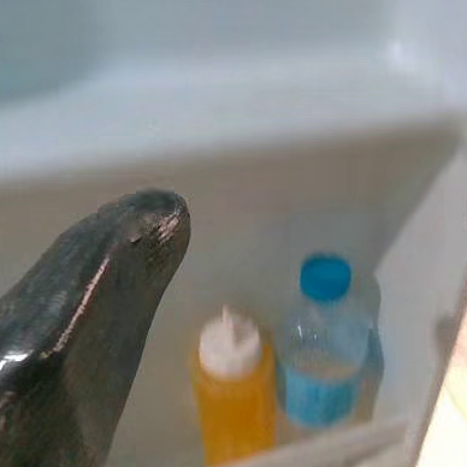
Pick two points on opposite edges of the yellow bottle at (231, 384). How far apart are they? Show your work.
True size ≈ 4.8 cm
Opposite edges: (195, 390), (274, 377)
Size in pixels = √((274 - 195)² + (390 - 377)²) = 80 px
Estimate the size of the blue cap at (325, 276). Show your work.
True size ≈ 2.7 cm
Opposite edges: (325, 255), (325, 301)
Size in pixels = 301 - 255 = 46 px
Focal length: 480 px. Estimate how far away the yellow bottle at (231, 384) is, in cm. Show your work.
Distance from the camera = focal length · true size / size in pixels = 480 · 4.8 / 80 = 28.8 cm
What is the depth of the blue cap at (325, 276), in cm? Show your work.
Distance from the camera = focal length · true size / size in pixels = 480 · 2.7 / 46 = 28.2 cm
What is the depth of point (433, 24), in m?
0.214
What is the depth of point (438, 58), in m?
0.216
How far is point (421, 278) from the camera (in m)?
0.274
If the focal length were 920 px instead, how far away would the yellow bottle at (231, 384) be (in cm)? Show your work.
Distance from the camera = focal length · true size / size in pixels = 920 · 4.8 / 80 = 55.2 cm
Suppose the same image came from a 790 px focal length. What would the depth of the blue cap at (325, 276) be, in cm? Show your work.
Distance from the camera = focal length · true size / size in pixels = 790 · 2.7 / 46 = 46.4 cm
